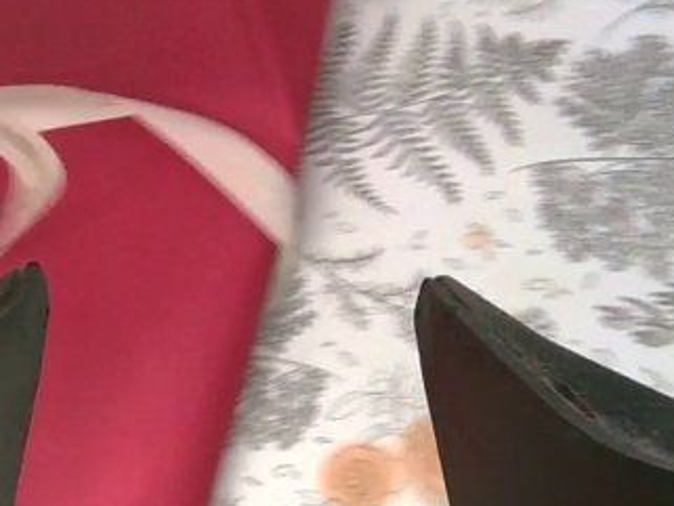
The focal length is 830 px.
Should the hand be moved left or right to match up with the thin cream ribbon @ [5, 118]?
Hmm, left.
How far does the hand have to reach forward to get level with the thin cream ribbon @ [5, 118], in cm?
Approx. 18.6 cm.
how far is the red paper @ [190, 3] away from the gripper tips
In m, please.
That's about 0.251 m.
